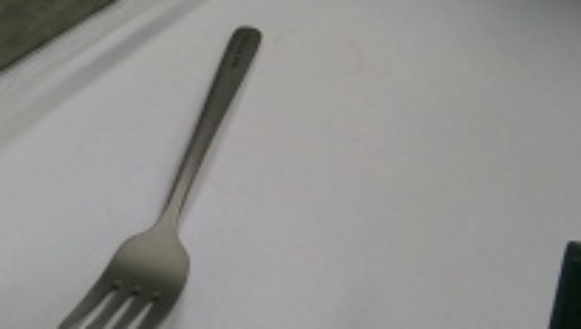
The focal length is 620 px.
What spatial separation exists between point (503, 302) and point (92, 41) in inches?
7.59

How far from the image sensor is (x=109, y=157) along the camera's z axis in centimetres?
21.4

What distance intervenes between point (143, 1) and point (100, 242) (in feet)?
0.51

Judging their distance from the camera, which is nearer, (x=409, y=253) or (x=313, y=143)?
(x=409, y=253)

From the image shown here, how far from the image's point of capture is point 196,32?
286 mm

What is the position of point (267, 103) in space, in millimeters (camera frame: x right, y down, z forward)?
(-10, -24, 254)

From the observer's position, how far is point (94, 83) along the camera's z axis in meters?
0.24

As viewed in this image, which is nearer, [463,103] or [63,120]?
[63,120]

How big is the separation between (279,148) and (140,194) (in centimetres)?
5.7

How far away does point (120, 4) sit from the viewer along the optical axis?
293 mm

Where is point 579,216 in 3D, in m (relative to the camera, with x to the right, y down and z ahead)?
(0.101, 0.019, 0.236)

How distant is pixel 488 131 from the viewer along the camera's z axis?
0.27 meters

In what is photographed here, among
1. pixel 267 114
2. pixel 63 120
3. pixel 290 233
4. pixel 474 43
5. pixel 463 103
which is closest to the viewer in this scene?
pixel 290 233

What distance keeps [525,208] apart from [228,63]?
0.422ft

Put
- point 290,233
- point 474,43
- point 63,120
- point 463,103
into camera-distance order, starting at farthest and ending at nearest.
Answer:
point 474,43, point 463,103, point 63,120, point 290,233

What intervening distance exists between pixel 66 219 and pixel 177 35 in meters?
0.12

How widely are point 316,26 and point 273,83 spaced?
0.06 metres

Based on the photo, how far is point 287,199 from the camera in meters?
0.21

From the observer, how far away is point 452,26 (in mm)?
330

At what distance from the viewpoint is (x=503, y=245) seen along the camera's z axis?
21.7cm

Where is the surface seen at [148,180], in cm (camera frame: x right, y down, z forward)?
(-4.9, 0.5, 20.9)

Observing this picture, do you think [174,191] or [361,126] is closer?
[174,191]

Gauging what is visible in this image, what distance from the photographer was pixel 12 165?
0.20 metres
